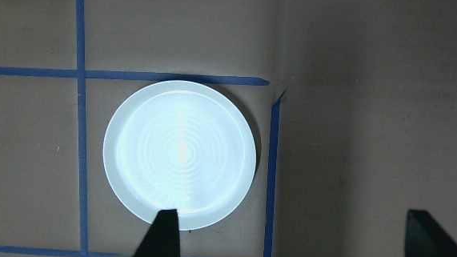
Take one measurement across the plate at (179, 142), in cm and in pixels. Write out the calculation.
True size ≈ 18.4 cm
Edge pixels: (105, 137), (254, 171)
Apparent size = √((254 − 105)² + (171 − 137)²) = 153 px
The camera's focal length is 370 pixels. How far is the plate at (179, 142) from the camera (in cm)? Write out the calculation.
Distance = focal length × true size / apparent size = 370 × 18.4 / 153 = 44.5 cm
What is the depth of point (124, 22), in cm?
44.1
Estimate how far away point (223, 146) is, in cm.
45.1
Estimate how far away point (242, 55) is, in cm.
44.0
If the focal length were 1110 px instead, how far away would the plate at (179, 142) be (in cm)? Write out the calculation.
Distance = focal length × true size / apparent size = 1110 × 18.4 / 153 = 133.5 cm
